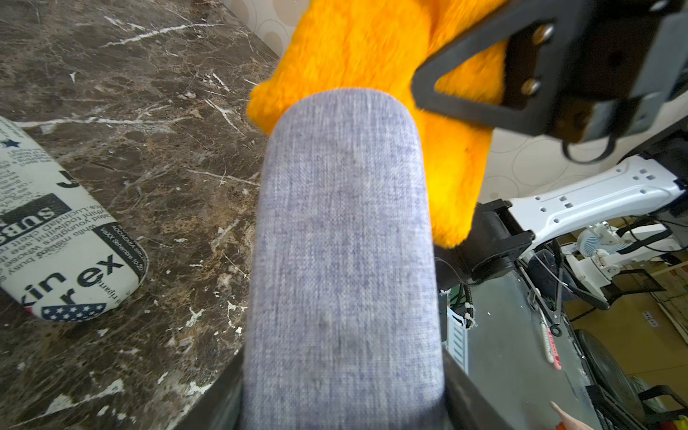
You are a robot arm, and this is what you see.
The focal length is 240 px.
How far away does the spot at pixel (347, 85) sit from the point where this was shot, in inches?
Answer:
4.5 in
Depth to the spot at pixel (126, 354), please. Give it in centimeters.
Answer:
16.1 cm
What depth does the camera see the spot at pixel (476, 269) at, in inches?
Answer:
11.7 in
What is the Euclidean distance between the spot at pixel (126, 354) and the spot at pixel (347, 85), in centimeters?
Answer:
21.2 cm
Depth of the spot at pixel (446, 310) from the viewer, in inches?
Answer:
14.9 in
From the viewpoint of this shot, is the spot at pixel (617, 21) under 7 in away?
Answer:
yes
